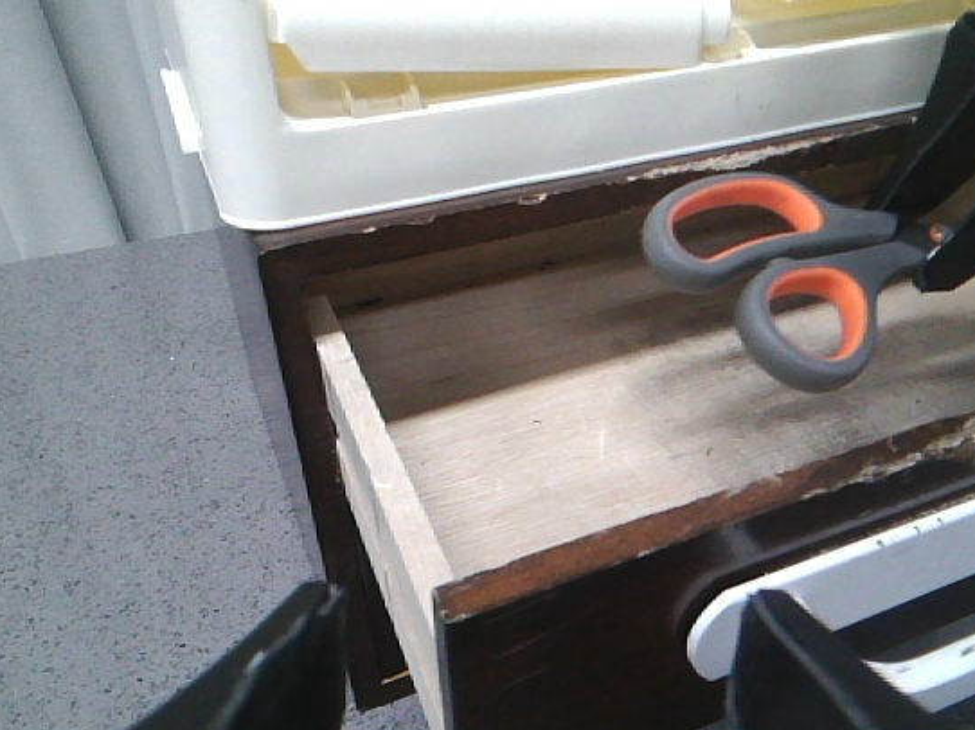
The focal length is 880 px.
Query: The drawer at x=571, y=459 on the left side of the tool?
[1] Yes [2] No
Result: 2
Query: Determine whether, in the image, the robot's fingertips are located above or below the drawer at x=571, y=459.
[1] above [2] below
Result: 2
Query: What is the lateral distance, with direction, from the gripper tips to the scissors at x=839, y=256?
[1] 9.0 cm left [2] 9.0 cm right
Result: 2
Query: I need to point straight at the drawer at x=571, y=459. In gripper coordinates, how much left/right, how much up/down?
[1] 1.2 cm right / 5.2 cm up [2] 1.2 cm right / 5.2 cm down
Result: 2
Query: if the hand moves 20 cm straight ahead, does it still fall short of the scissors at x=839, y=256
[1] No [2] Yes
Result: 1
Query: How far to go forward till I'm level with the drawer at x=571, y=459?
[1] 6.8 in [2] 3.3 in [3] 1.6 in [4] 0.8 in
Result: 1
